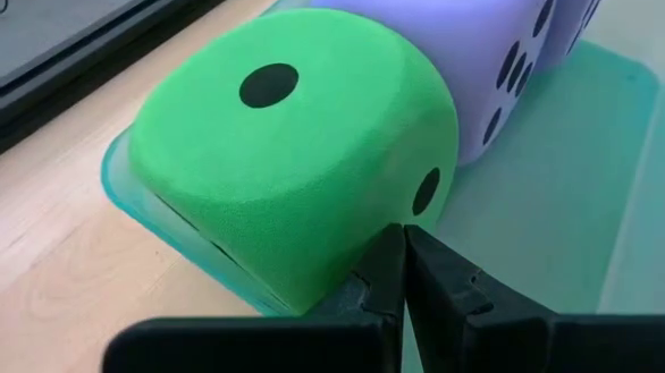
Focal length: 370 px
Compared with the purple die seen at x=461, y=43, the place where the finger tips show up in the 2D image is lower.
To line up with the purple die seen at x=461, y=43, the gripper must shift right.
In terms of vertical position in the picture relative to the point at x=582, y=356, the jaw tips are further up.
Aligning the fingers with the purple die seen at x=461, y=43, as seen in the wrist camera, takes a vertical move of 54 mm up.
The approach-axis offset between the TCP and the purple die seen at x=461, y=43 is 30 mm.
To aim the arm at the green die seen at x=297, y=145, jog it 27 mm to the left and 31 mm up.
